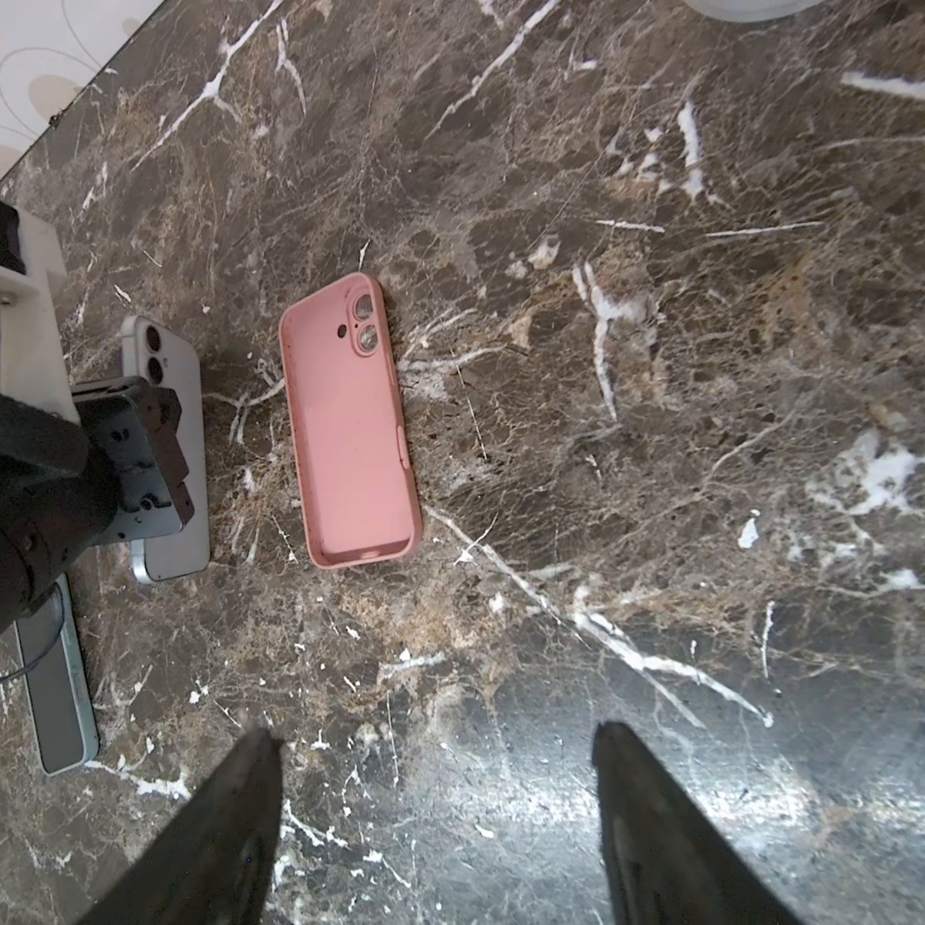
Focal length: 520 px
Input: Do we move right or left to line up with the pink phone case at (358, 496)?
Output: left
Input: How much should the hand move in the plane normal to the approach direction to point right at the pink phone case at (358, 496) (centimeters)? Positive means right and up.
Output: (-4.6, -6.0)
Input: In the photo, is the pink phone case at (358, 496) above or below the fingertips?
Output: above
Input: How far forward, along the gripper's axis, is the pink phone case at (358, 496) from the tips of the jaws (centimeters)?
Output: 19.2
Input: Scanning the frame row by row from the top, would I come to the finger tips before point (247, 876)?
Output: yes
